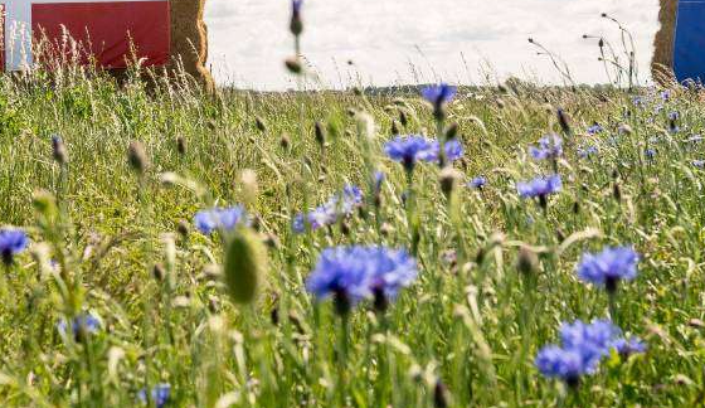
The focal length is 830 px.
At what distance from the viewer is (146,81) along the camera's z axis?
11.0m

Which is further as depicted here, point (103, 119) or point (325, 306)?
point (103, 119)

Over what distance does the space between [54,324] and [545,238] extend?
1.05 m

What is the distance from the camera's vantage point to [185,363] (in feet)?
4.83

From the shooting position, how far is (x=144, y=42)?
11.3 meters

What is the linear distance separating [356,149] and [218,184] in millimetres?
1859

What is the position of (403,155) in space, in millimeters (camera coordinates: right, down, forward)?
(94, -91, 1521)

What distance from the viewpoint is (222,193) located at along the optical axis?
12.5 feet

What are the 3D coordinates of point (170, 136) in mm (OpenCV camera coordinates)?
(-1151, -433, 5225)

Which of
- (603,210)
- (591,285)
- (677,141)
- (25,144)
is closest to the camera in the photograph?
(591,285)

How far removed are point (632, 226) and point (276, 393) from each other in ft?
3.89

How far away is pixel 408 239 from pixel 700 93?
6.64 m

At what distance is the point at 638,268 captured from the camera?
1.96 meters

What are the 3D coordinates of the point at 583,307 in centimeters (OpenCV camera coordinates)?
(50, 22, 179)

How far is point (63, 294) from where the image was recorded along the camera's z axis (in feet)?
4.07

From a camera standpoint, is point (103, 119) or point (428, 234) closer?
point (428, 234)

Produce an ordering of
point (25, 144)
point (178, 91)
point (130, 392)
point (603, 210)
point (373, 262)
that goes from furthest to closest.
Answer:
1. point (178, 91)
2. point (25, 144)
3. point (603, 210)
4. point (130, 392)
5. point (373, 262)

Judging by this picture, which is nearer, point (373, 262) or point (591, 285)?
point (373, 262)

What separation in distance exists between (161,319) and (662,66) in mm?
11884

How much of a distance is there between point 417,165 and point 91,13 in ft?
34.5

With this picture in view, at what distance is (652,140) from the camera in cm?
308

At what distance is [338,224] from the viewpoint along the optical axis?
5.82ft

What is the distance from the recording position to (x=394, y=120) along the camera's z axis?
2237 millimetres
